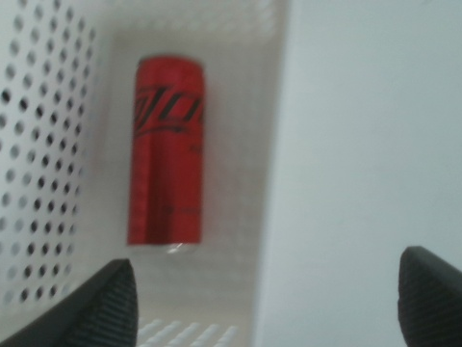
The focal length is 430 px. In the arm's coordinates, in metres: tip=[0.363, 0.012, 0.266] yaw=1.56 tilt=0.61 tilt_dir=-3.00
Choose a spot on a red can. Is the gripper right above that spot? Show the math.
Red can: pixel (167, 149)
Where the gripper would land: (299, 273)
Error right in the picture ≈ -0.085 m
Error up in the picture ≈ 0.089 m
Picture right, in the arm's axes = (cos(yaw), sin(yaw)) = (cos(1.56), sin(1.56)) = (0.011, 1.000)
Picture up, in the arm's axes = (-sin(yaw), cos(yaw)) = (-1.000, 0.011)
Move = error right × picture right + error up × picture up = -0.085 × (0.011, 1.000) + 0.089 × (-1.000, 0.011) = (-0.090, -0.084) m
Goal = tip + move = (0.363, 0.012) + (-0.090, -0.084) = (0.273, -0.072) m
Length of the move = √((-0.090)² + (-0.084)²) = 0.123 m
Lined up (within 0.02 m)? 0.123 ≥ 0.02, so no
